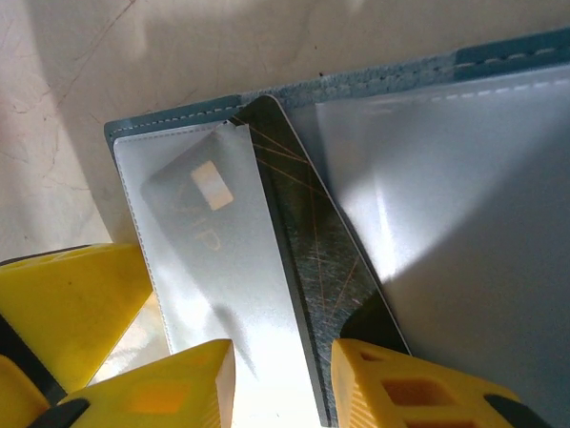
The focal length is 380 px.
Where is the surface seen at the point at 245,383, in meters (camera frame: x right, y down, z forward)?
(-0.012, 0.053, 0.116)

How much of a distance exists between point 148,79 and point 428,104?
0.248 ft

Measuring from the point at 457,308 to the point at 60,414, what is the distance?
0.237ft

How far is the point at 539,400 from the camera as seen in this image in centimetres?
7.1

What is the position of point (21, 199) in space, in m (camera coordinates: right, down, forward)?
(-0.139, -0.008, 0.193)

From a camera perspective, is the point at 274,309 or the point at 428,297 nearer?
the point at 428,297

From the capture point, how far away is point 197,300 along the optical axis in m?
0.11

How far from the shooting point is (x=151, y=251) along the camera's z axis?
0.378 feet

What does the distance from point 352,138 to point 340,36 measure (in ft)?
0.06

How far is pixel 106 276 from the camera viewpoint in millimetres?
131

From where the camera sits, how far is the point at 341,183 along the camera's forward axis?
7.4 centimetres

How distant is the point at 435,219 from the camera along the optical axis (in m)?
0.07

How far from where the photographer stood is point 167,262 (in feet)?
0.37

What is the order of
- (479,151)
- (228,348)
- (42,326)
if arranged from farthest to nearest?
(42,326) > (228,348) > (479,151)

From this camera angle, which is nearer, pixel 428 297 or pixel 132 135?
pixel 428 297

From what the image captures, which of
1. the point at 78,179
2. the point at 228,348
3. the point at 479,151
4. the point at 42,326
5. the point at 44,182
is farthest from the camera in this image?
the point at 44,182

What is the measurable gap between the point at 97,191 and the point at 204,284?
68mm

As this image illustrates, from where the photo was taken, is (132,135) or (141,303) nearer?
(132,135)

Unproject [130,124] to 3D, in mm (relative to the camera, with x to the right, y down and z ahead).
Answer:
(-46, -26, 109)

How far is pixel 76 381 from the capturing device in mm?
125

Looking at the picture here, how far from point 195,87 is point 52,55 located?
6.9 centimetres

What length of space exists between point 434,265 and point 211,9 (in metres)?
0.07

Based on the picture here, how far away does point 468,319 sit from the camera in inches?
2.87
